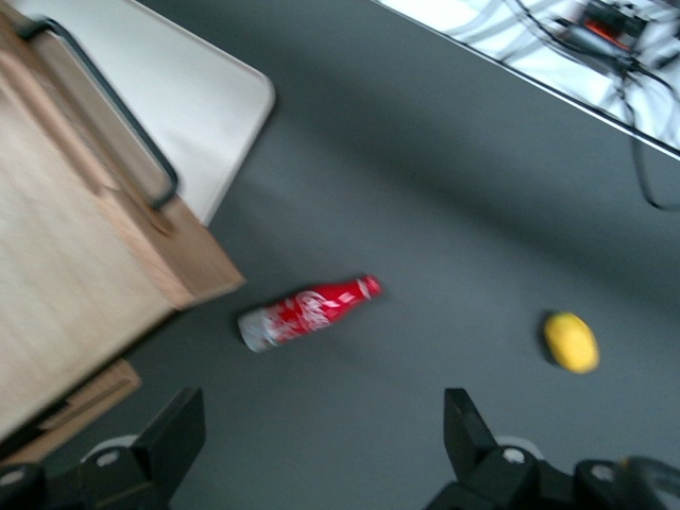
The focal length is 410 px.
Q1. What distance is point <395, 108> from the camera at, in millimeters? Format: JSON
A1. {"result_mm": 562}

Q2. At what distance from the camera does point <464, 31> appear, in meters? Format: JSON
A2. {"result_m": 0.551}

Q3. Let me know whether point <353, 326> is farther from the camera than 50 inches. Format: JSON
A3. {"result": false}

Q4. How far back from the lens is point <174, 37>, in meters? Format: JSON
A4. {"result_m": 0.555}

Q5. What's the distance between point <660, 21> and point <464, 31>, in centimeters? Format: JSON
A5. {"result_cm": 24.6}

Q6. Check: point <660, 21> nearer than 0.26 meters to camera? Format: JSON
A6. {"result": false}

